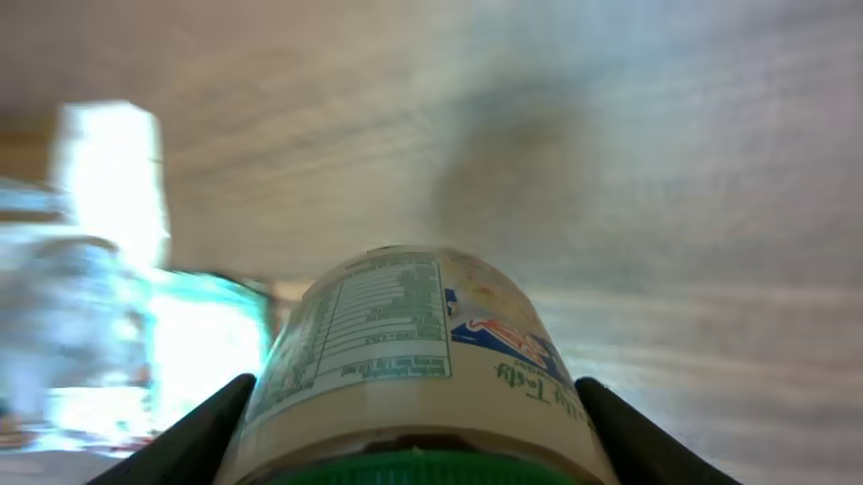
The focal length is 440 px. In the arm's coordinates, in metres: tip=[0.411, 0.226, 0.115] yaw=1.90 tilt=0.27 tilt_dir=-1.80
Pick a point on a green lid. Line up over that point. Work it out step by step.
Green lid: at (441, 464)
Going straight down, the gripper lands at: (487, 242)
Gap right in the picture ≈ 0.010 m, after correcting for the viewing angle (in raw pixels, the point is left of the landing spot)
Gap up in the picture ≈ 0.017 m, after correcting for the viewing angle (in raw pixels, the point is below the landing spot)
Picture right, in the arm's axes = (cos(yaw), sin(yaw)) = (cos(1.90), sin(1.90)) = (-0.323, 0.946)
Picture up, in the arm's axes = (-sin(yaw), cos(yaw)) = (-0.946, -0.323)
Move = gap right × picture right + gap up × picture up = 0.010 × (-0.323, 0.946) + 0.017 × (-0.946, -0.323) = (-0.019, 0.004) m
New position = tip + move = (0.411, 0.226) + (-0.019, 0.004) = (0.392, 0.230) m
Length of the move = √((-0.019)² + 0.004²) = 0.019 m
Lined up already (within 0.02 m)? 0.019 < 0.02, so yes
